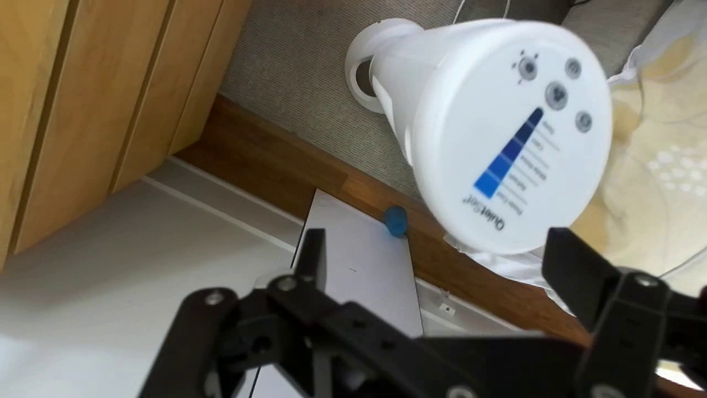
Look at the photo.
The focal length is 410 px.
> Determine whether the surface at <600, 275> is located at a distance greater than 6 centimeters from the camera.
Yep.
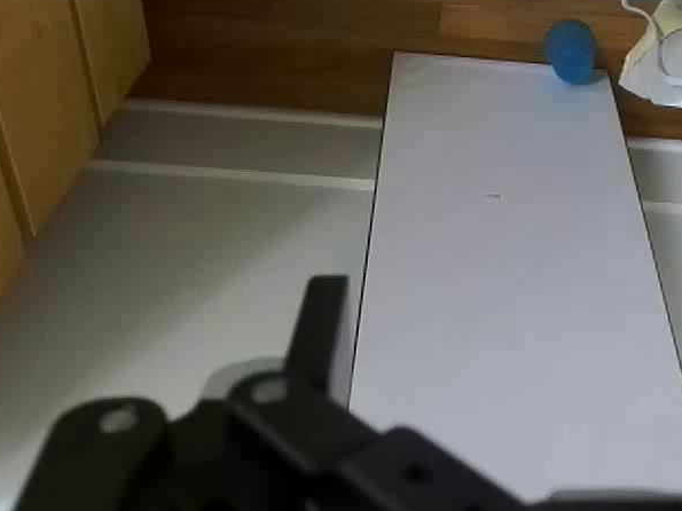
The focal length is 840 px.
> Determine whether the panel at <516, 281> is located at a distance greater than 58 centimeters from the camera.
Yep.
